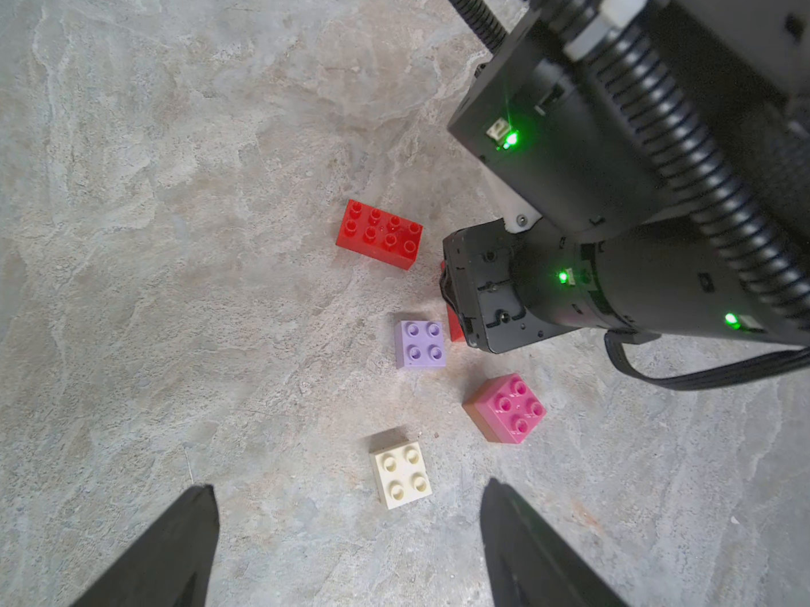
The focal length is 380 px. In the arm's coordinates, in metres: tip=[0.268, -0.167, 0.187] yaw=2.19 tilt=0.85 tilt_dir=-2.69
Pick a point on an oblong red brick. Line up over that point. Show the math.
Oblong red brick: pixel (378, 233)
Where the gripper would land: (303, 458)
Error right in the image: about 0.049 m
Error up in the image: about 0.147 m
Image right, in the arm's axes = (cos(yaw), sin(yaw)) = (cos(2.19), sin(2.19)) = (-0.580, 0.814)
Image up, in the arm's axes = (-sin(yaw), cos(yaw)) = (-0.814, -0.580)
Move = error right * image right + error up * image up = 0.049 * (-0.580, 0.814) + 0.147 * (-0.814, -0.580) = (-0.148, -0.045) m
New position = tip + move = (0.268, -0.167) + (-0.148, -0.045) = (0.120, -0.212) m
Distance to move = sqrt((-0.148)^2 + (-0.045)^2) = 0.155 m
Lined up to begin with (within 0.02 m)? 0.155 >= 0.02, so no
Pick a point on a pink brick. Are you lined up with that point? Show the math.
Pink brick: pixel (510, 409)
Where the gripper would land: (303, 458)
Error right in the image: about 0.129 m
Error up in the image: about 0.027 m
Image right, in the arm's axes = (cos(yaw), sin(yaw)) = (cos(2.19), sin(2.19)) = (-0.580, 0.814)
Image up, in the arm's axes = (-sin(yaw), cos(yaw)) = (-0.814, -0.580)
Move = error right * image right + error up * image up = 0.129 * (-0.580, 0.814) + 0.027 * (-0.814, -0.580) = (-0.097, 0.089) m
New position = tip + move = (0.268, -0.167) + (-0.097, 0.089) = (0.171, -0.078) m
Distance to move = sqrt((-0.097)^2 + 0.089^2) = 0.132 m
Lined up (within 0.02 m)? 0.132 >= 0.02, so no
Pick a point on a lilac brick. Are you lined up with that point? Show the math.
Lilac brick: pixel (419, 344)
Where the gripper would land: (303, 458)
Error right in the image: about 0.077 m
Error up in the image: about 0.068 m
Image right, in the arm's axes = (cos(yaw), sin(yaw)) = (cos(2.19), sin(2.19)) = (-0.580, 0.814)
Image up, in the arm's axes = (-sin(yaw), cos(yaw)) = (-0.814, -0.580)
Move = error right * image right + error up * image up = 0.077 * (-0.580, 0.814) + 0.068 * (-0.814, -0.580) = (-0.100, 0.023) m
New position = tip + move = (0.268, -0.167) + (-0.100, 0.023) = (0.168, -0.144) m
Distance to move = sqrt((-0.100)^2 + 0.023^2) = 0.103 m
Lined up (within 0.02 m)? 0.103 >= 0.02, so no
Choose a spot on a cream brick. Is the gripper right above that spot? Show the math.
Cream brick: pixel (402, 473)
Where the gripper would land: (303, 458)
Error right in the image: about 0.062 m
Error up in the image: about -0.009 m
Image right, in the arm's axes = (cos(yaw), sin(yaw)) = (cos(2.19), sin(2.19)) = (-0.580, 0.814)
Image up, in the arm's axes = (-sin(yaw), cos(yaw)) = (-0.814, -0.580)
Move = error right * image right + error up * image up = 0.062 * (-0.580, 0.814) + (-0.009) * (-0.814, -0.580) = (-0.029, 0.056) m
New position = tip + move = (0.268, -0.167) + (-0.029, 0.056) = (0.239, -0.111) m
Distance to move = sqrt((-0.029)^2 + 0.056^2) = 0.063 m
Lined up (within 0.02 m)? 0.063 >= 0.02, so no
